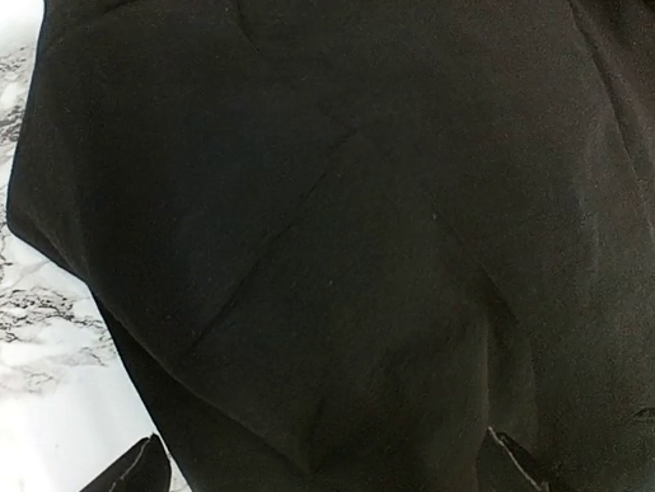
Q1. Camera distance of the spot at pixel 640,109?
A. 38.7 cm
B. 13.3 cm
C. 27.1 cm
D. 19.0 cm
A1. C

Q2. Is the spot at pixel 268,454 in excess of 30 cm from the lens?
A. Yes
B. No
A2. B

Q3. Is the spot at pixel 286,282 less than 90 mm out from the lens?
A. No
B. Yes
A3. A

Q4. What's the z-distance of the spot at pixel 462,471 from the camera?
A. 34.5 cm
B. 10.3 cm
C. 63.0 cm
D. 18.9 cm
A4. D

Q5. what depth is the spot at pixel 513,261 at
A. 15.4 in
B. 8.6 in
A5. B

